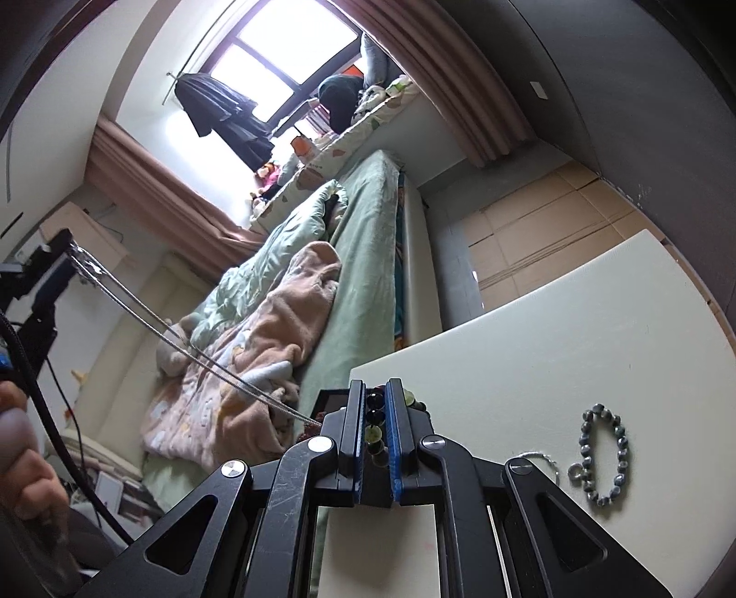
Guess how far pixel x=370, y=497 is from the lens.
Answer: I'd estimate 22.2 cm.
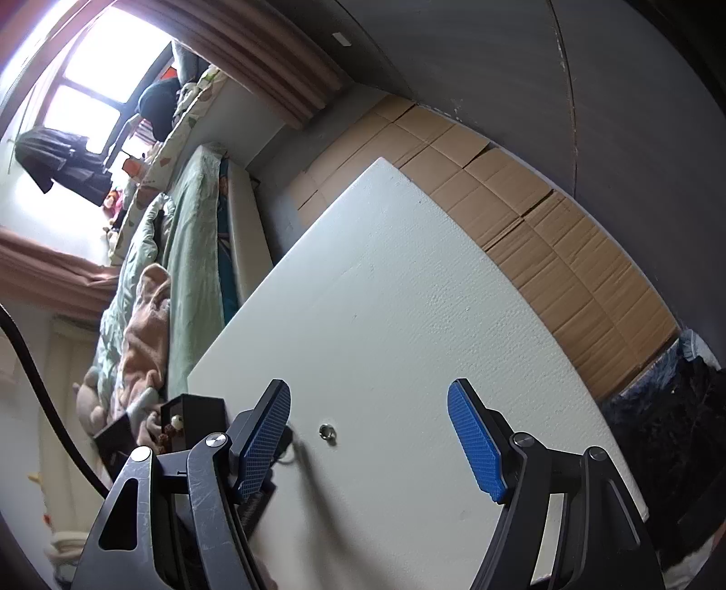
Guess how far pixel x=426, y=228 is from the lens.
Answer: I'd estimate 19.7 cm.
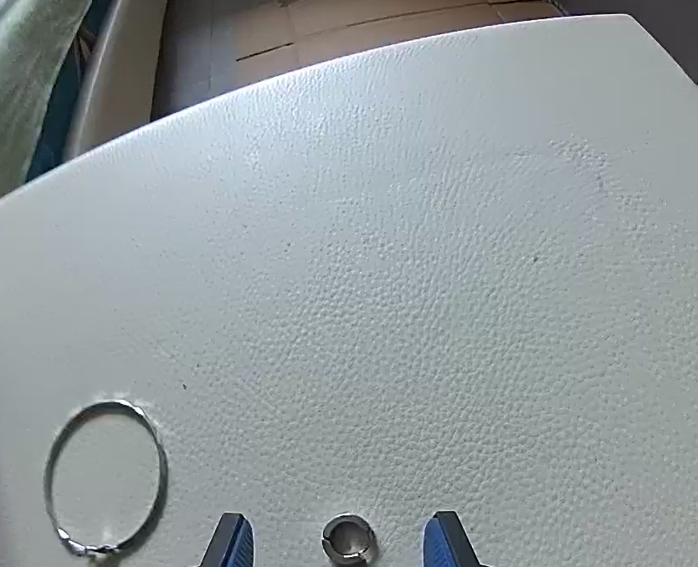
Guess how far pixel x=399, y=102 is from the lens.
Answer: I'd estimate 19.2 cm.
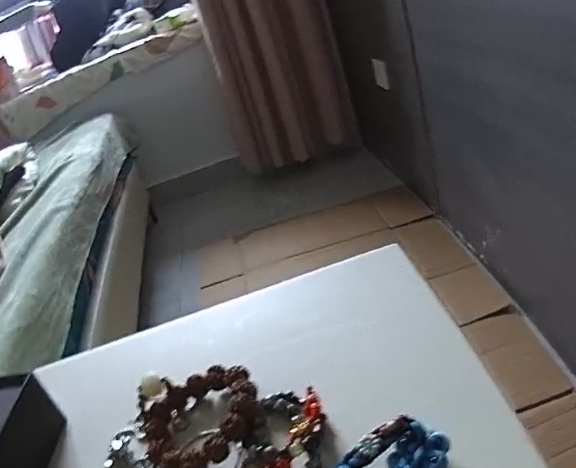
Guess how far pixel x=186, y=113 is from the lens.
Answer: I'd estimate 181.5 cm.
